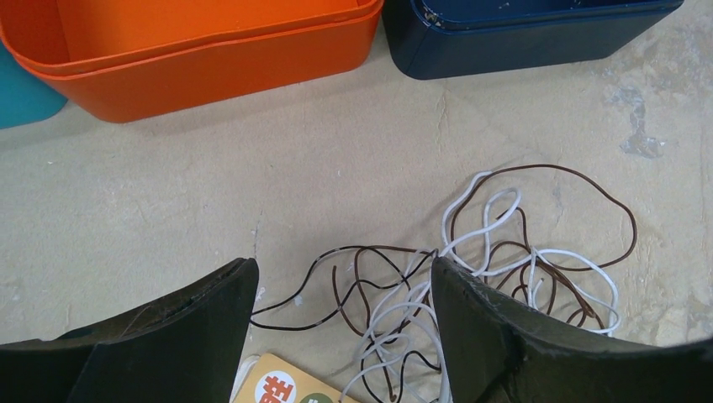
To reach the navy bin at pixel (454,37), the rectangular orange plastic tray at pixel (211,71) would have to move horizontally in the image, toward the right.
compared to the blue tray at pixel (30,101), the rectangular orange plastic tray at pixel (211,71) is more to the right in this shot.
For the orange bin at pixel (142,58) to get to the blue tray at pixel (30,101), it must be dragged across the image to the left.
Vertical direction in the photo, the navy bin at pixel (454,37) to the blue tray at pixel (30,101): down.
